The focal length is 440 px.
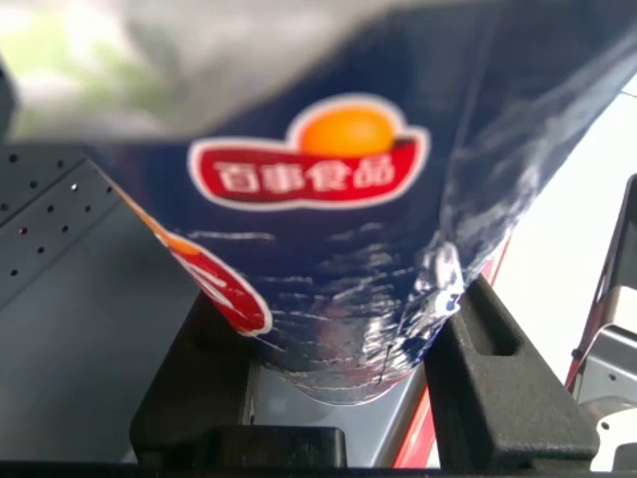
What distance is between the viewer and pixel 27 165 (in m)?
0.298

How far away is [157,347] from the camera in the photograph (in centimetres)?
30.0

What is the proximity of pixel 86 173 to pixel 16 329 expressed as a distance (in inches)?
5.07

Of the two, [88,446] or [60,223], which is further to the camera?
[60,223]

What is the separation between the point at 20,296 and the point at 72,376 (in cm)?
8.9

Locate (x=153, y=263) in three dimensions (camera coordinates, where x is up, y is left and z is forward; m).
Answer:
(-0.019, 0.131, 0.343)

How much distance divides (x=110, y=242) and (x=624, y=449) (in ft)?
1.565

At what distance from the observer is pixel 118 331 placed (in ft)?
1.008

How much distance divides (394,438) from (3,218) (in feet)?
0.986

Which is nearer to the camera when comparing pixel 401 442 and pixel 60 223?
pixel 401 442

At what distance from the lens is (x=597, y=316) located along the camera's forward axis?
1.509 feet

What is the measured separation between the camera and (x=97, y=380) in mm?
285

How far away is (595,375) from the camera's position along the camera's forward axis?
0.441 m

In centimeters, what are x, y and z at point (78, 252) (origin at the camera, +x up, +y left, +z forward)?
(-1.1, 19.6, 35.0)

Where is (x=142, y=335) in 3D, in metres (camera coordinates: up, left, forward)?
(-0.068, 0.125, 0.306)

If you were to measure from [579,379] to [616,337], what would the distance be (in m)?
0.054

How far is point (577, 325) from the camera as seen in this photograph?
493mm

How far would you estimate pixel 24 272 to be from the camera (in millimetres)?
326

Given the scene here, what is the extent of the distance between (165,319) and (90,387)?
2.52 inches

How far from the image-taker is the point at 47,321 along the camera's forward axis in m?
0.312
